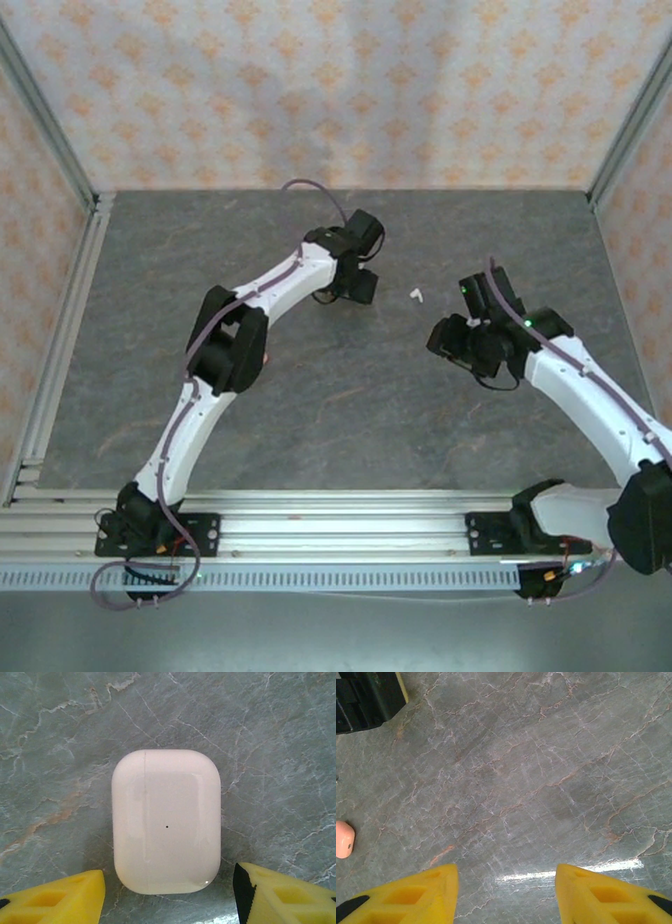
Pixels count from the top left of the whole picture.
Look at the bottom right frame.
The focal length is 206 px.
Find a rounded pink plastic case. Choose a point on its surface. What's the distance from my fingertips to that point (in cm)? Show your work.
Where the fingertips would meet: pixel (507, 873), depth ≈ 9.3 cm
Rounded pink plastic case: pixel (343, 839), depth ≈ 32.6 cm
Forward = object depth - fingertip depth = 32.6 - 9.3 = 23.3 cm
Right of the fingertips ≈ -26.1 cm
Down from the fingertips ≈ 3.4 cm
Total distance = √(forward² + right² + down²) = √(23.3² + (-26.1)² + 3.4²) = 35.2 cm
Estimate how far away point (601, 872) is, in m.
0.20
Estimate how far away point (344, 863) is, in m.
0.36
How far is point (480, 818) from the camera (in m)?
0.24
